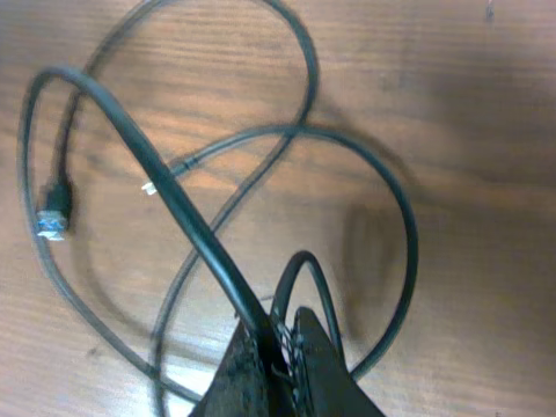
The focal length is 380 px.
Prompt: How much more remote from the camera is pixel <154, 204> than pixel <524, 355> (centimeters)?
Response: 4.1 centimetres

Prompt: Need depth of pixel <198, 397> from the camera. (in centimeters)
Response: 18.8 centimetres

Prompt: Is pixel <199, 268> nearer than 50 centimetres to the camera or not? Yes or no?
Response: Yes

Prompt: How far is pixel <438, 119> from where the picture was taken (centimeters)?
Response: 20.3 centimetres

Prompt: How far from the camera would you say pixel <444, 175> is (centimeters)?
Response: 19.6 centimetres

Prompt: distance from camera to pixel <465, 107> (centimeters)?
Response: 20.3 centimetres

